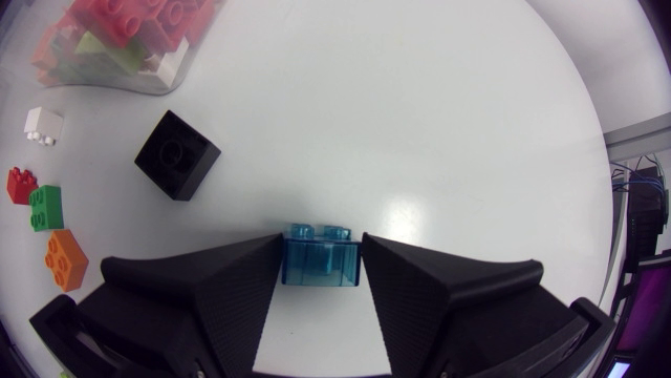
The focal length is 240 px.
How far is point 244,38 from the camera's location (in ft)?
0.420

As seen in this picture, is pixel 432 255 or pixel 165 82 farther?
pixel 165 82

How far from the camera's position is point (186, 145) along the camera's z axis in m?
0.096

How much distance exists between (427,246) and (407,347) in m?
0.076

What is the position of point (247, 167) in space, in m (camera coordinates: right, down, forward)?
(-0.040, -0.005, 0.119)

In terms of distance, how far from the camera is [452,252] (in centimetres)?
13.2

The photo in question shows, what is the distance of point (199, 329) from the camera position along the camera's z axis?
0.046 metres

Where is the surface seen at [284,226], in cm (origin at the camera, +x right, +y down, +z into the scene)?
(-2.1, 2.5, 11.9)

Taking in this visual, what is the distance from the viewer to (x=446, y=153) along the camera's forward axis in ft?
0.457

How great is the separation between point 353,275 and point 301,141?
3.00 inches

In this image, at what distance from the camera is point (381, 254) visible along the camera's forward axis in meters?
0.093

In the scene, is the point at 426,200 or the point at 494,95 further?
the point at 494,95

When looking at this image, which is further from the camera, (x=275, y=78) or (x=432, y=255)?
(x=275, y=78)

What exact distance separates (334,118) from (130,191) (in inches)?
5.09

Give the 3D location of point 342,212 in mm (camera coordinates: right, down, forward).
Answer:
(9, 19, 124)

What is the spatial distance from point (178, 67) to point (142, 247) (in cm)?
10.5

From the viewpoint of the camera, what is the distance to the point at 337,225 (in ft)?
0.402

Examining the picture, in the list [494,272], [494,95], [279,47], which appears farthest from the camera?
[494,95]

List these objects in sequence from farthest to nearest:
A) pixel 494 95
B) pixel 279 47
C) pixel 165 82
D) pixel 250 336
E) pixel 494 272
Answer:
1. pixel 494 95
2. pixel 279 47
3. pixel 165 82
4. pixel 250 336
5. pixel 494 272

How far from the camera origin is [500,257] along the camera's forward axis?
0.138 metres

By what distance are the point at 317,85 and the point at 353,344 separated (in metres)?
0.154

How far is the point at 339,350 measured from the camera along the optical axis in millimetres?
113

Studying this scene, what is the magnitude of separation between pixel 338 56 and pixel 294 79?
33 millimetres
